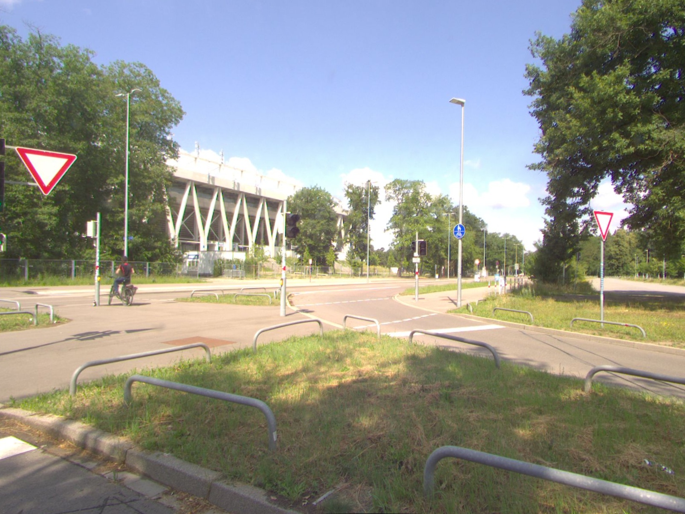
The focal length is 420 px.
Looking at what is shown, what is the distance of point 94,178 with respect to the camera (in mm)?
44094

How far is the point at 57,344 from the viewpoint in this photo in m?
8.28

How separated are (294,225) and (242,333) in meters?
4.41

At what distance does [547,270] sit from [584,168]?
18145mm

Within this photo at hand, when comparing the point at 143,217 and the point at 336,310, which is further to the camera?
the point at 143,217

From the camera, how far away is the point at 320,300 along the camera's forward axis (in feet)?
70.5

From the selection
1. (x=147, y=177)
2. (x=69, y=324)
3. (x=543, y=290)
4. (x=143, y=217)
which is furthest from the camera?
(x=143, y=217)

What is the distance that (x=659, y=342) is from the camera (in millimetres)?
8838

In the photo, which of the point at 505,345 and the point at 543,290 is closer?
the point at 505,345

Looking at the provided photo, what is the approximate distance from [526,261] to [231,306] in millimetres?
27160

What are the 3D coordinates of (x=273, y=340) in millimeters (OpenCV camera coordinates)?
(-1398, 1643, 8676)

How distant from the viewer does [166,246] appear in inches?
1929

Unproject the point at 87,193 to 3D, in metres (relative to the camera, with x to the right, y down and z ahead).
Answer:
(-25.44, -6.07, 44.08)

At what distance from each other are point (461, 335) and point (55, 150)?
9.06 meters

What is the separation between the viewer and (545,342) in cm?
906

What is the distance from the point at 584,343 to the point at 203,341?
831 centimetres

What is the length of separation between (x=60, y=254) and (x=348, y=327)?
40306mm

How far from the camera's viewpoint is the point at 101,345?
27.0ft

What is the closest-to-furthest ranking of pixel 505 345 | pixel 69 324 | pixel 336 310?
pixel 505 345 → pixel 69 324 → pixel 336 310

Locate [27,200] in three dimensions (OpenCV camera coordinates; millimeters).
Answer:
(-28065, -4822, 39675)

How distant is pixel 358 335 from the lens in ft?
28.5

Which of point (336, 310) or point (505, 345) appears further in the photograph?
point (336, 310)

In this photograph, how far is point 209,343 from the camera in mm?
8466
